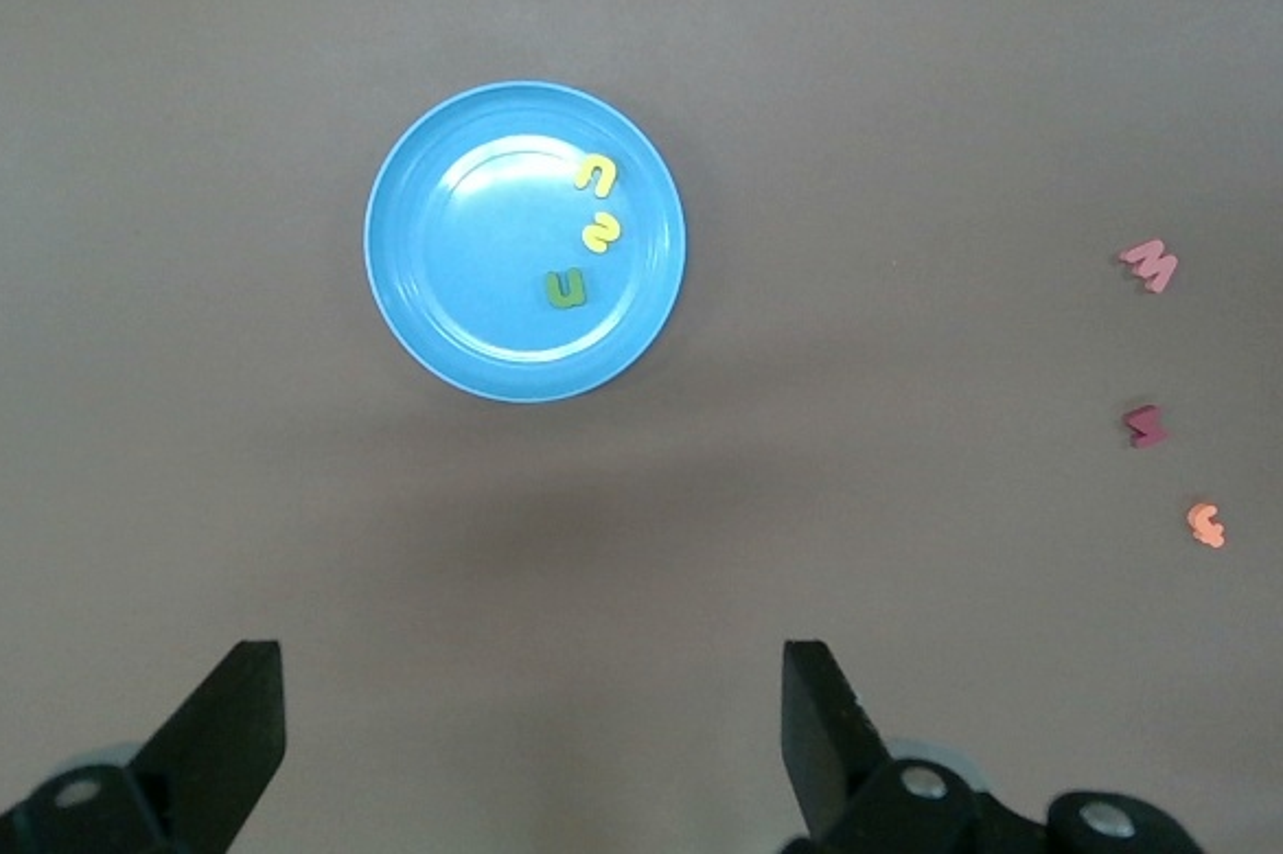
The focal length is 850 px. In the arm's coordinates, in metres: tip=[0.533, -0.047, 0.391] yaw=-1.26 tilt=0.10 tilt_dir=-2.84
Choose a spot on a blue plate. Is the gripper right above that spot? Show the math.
Blue plate: pixel (526, 220)
Where the gripper would land: (573, 319)
Error right in the picture ≈ -0.029 m
Error up in the picture ≈ 0.064 m
Picture right, in the arm's axes = (cos(yaw), sin(yaw)) = (cos(-1.26), sin(-1.26)) = (0.306, -0.952)
Picture up, in the arm's axes = (-sin(yaw), cos(yaw)) = (0.952, 0.306)
Move = error right × picture right + error up × picture up = -0.029 × (0.306, -0.952) + 0.064 × (0.952, 0.306) = (0.052, 0.047) m
Target = tip + move = (0.533, -0.047) + (0.052, 0.047) = (0.585, 0.000) m
Distance to move = √(0.052² + 0.047²) = 0.070 m
Lined up (within 0.02 m)? 0.070 ≥ 0.02, so no
